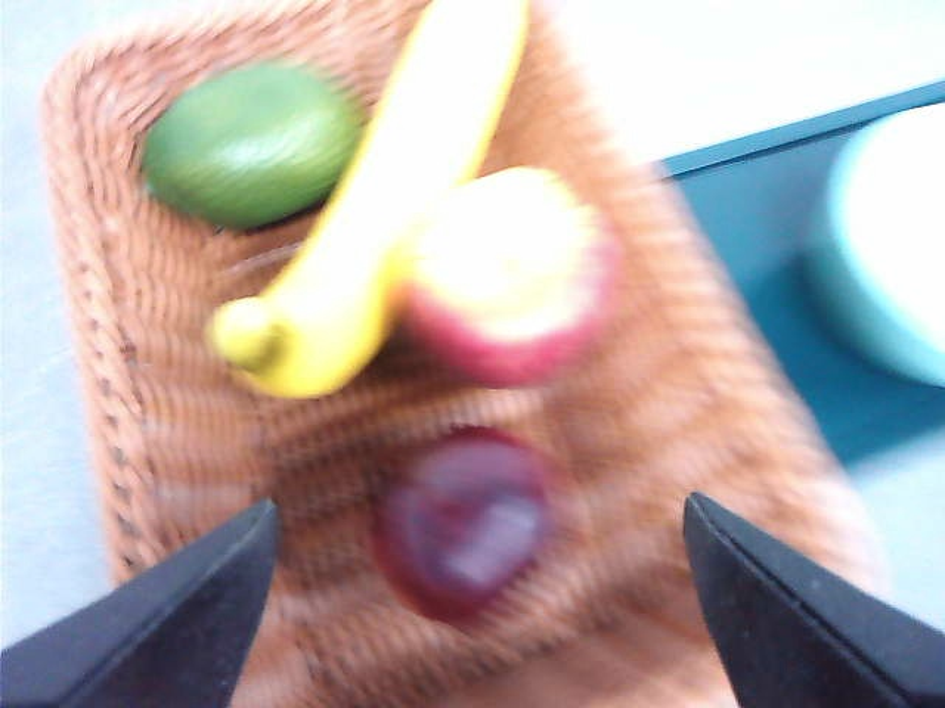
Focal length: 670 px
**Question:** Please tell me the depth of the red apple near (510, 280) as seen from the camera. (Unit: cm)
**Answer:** 20.5 cm

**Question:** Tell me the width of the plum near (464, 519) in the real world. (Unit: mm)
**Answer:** 55 mm

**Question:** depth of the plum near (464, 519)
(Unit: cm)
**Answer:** 18.5 cm

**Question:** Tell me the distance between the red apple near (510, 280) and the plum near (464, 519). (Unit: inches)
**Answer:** 2.9 in

